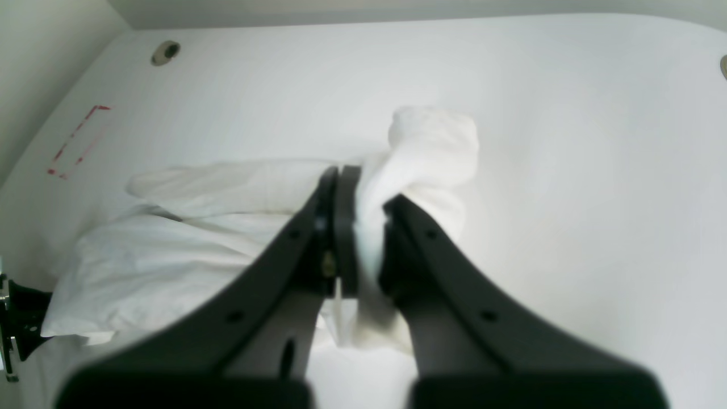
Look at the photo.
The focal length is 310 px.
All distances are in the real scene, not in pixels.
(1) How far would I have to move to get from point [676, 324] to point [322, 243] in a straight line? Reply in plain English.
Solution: Taking depth into account, point [676, 324] and point [322, 243] are 31.7cm apart.
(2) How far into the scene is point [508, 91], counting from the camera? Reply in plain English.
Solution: Point [508, 91] appears at a camera distance of 39.5cm.
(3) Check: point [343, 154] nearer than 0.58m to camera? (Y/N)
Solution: Y
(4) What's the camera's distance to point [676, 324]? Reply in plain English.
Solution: The depth of point [676, 324] is 24.6cm.
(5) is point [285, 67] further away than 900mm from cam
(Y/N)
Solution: N
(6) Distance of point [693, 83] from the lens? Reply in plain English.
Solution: The estimated depth of point [693, 83] from the camera is 33.9cm.
